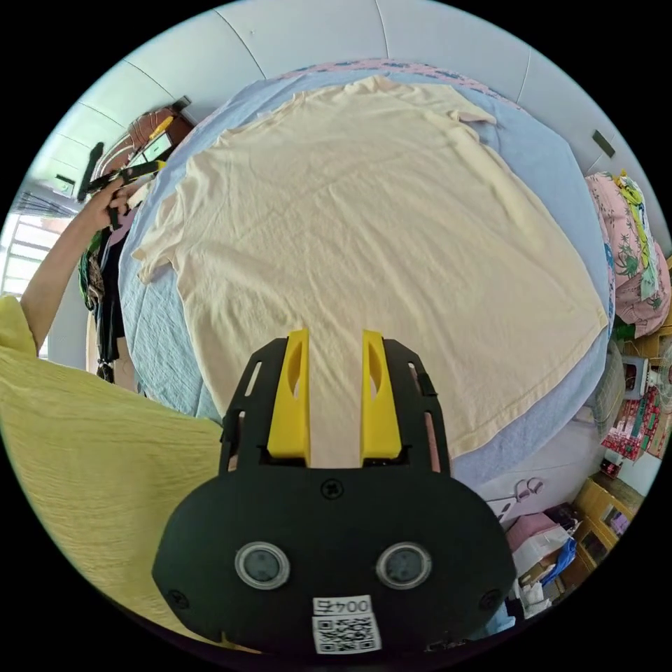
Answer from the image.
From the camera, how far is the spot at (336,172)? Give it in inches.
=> Approximately 8.5 in.
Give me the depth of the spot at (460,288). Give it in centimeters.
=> Approximately 18.3 cm.
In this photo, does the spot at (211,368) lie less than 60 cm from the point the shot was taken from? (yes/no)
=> Yes.
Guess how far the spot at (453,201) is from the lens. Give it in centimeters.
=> Approximately 18.4 cm.
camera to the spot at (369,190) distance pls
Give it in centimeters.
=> Approximately 20.6 cm.
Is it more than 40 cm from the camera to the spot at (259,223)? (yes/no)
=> No.
